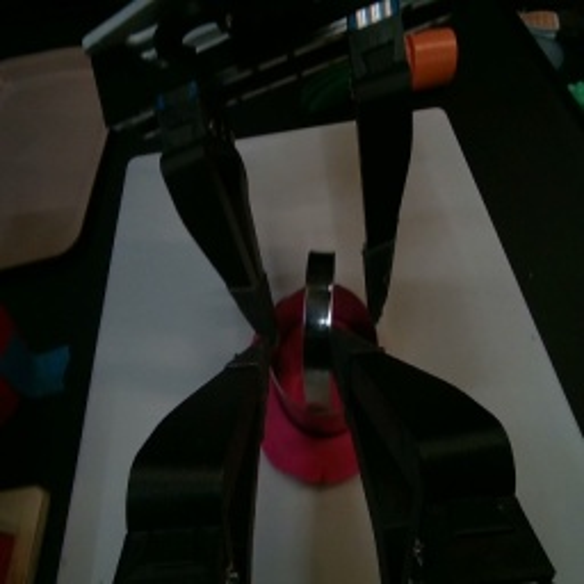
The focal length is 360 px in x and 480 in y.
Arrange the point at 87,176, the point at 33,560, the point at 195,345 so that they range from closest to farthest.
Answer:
the point at 33,560 < the point at 195,345 < the point at 87,176

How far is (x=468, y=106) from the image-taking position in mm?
314

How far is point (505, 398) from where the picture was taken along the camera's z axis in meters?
0.206

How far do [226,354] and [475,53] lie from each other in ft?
1.064

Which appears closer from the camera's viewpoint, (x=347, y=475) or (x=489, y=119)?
(x=347, y=475)

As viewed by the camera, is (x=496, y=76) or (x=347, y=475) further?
(x=496, y=76)

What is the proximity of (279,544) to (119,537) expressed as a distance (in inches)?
3.36

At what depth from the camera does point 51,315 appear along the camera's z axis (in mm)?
249

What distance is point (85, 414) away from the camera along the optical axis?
0.217 metres

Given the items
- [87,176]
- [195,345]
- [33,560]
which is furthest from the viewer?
[87,176]

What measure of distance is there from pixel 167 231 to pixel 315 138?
5.40 inches

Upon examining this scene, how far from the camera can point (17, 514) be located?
179 millimetres

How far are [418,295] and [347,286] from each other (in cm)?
4.7

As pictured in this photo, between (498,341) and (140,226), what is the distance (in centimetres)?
26.2

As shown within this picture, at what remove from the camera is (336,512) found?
185 millimetres

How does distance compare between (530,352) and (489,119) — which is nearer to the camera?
(530,352)

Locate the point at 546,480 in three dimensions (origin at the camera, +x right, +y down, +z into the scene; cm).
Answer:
(13.3, 7.3, 18.6)

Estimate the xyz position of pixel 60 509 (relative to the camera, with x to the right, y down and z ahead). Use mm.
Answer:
(-129, 88, 194)

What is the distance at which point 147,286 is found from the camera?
0.835ft

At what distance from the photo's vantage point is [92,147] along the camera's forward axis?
0.324 meters

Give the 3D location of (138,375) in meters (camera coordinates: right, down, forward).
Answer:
(-0.100, 0.037, 0.226)

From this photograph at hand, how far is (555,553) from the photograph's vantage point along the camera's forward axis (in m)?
0.173

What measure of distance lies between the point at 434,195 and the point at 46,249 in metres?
0.301
